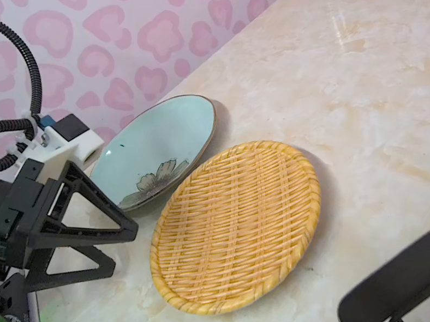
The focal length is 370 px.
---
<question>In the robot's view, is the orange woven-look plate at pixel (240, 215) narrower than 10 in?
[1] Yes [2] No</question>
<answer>1</answer>
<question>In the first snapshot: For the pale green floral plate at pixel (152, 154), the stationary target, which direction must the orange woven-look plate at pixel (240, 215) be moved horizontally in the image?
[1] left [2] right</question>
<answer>1</answer>
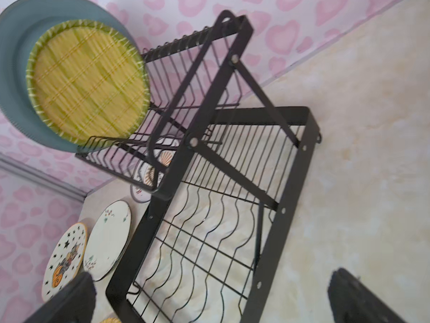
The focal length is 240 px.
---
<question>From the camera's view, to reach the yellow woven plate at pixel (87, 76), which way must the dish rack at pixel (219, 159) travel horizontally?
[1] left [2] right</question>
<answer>1</answer>
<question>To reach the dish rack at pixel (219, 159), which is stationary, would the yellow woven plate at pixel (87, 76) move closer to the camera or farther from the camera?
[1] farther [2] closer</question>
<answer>2</answer>
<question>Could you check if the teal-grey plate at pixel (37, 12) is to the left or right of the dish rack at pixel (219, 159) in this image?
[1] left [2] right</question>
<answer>1</answer>
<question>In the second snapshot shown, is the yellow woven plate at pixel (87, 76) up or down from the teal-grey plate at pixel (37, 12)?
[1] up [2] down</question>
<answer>2</answer>
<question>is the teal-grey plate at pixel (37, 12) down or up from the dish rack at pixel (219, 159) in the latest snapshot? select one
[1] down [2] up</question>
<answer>2</answer>
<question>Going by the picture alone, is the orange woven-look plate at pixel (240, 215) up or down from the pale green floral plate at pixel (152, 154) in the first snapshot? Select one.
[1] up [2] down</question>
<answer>2</answer>
